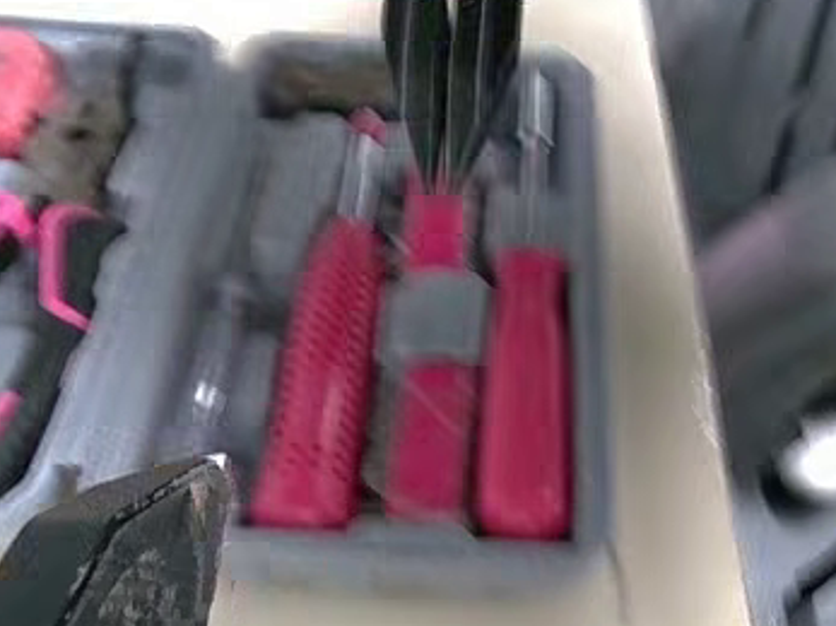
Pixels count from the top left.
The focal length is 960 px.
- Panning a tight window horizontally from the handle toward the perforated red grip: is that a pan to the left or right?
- left
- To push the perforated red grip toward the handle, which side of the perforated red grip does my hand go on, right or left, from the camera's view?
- left
